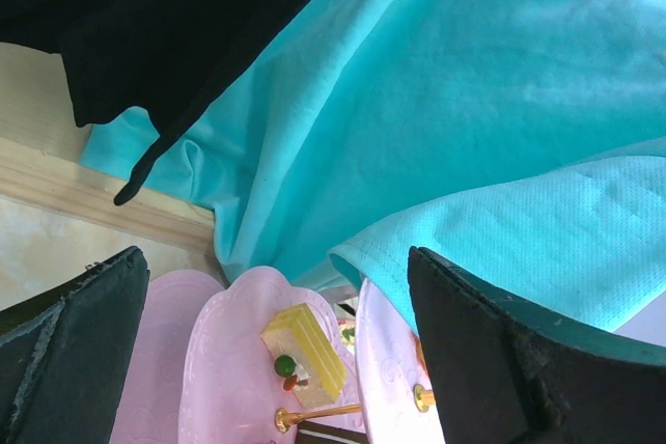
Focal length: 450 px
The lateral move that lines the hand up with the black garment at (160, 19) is 6.8 cm left.
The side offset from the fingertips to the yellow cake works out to 1.3 cm right.
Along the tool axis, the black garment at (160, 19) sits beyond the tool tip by 16.8 cm.
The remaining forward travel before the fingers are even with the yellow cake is 4.2 cm.
